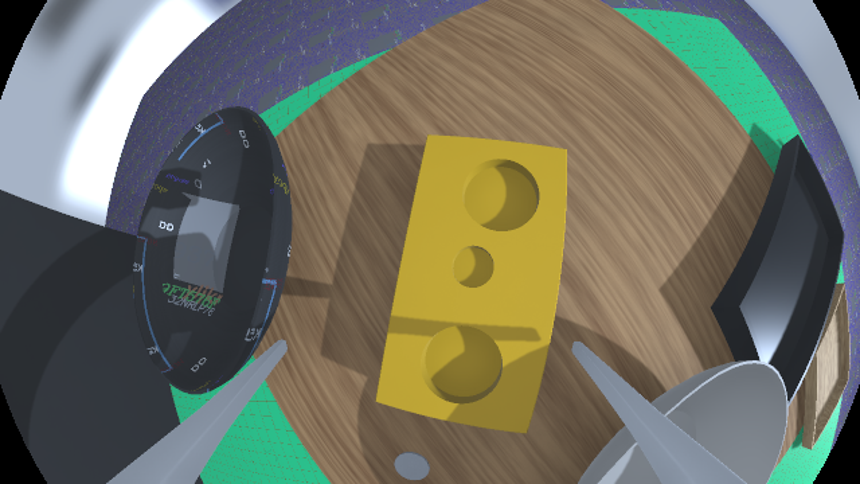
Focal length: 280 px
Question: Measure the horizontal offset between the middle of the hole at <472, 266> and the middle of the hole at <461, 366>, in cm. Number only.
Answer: 4.2

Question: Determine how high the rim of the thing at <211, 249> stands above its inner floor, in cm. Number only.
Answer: 5.7

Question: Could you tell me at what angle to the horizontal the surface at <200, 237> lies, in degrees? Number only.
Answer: 39

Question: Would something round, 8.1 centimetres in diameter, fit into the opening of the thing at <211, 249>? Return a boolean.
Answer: true

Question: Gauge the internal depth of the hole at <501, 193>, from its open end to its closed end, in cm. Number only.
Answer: 0.8

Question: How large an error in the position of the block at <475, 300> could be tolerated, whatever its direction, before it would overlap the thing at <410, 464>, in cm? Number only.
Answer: 3.7

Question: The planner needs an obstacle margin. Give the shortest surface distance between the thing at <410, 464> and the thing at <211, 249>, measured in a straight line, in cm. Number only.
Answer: 9.5

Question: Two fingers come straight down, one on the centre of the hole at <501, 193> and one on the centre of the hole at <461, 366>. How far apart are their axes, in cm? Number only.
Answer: 7.6

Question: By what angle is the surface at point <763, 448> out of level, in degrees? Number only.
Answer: 70

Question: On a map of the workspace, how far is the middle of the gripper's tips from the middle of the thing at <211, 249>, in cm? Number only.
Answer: 15.3

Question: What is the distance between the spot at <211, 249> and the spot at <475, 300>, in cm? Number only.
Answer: 20.6

